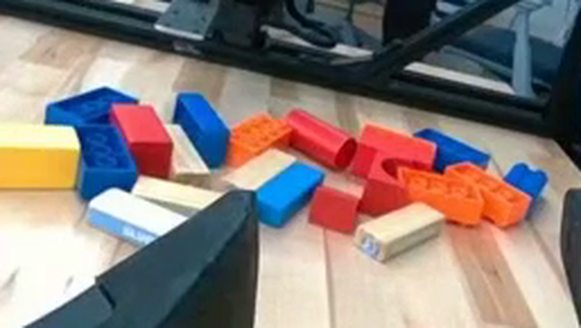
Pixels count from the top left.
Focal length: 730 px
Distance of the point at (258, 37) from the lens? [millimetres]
Roughly 617 mm.
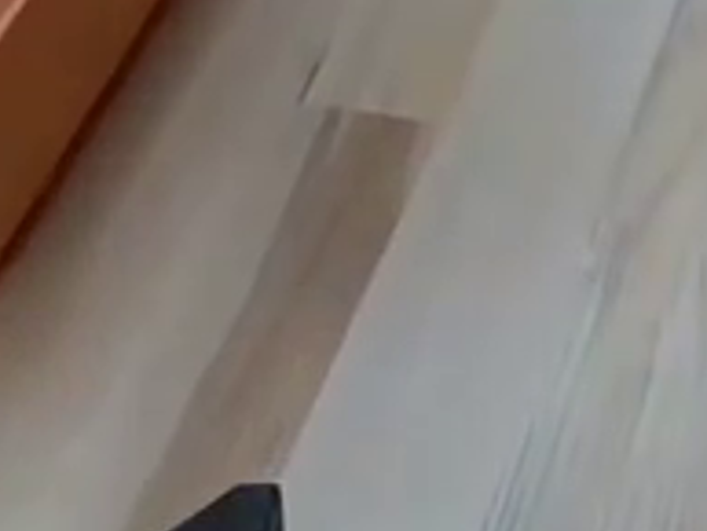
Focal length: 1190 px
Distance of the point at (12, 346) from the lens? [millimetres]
Roughly 278 mm.
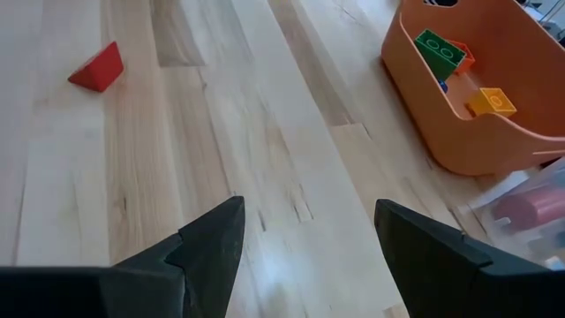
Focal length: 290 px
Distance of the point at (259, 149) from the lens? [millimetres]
Roughly 229 mm.
